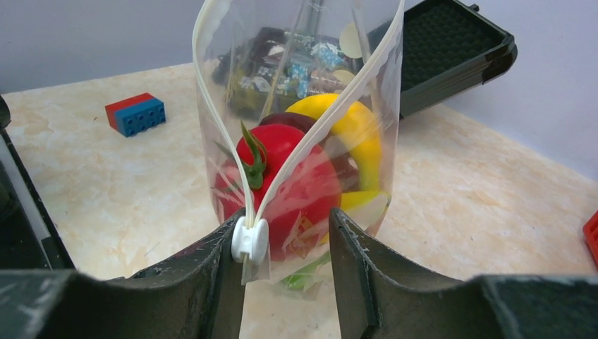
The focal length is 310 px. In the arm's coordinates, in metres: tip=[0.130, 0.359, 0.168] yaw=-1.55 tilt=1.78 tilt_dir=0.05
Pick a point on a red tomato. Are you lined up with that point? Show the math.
Red tomato: at (308, 194)
Where the gripper would land if lowered vertically: (291, 213)
Gap right in the picture ~ 0.007 m
Gap up in the picture ~ 0.006 m
Picture right, in the arm's axes = (cos(yaw), sin(yaw)) = (cos(-1.55), sin(-1.55)) = (0.021, -1.000)
Picture up, in the arm's axes = (-sin(yaw), cos(yaw)) = (1.000, 0.021)
Move = gap right * picture right + gap up * picture up = 0.007 * (0.021, -1.000) + 0.006 * (1.000, 0.021) = (0.006, -0.007) m
New position = tip + move = (0.130, 0.359) + (0.006, -0.007) = (0.136, 0.352) m
Length of the move = sqrt(0.006**2 + (-0.007)**2) = 0.009 m
Lined up (within 0.02 m)? 0.009 < 0.02, so yes
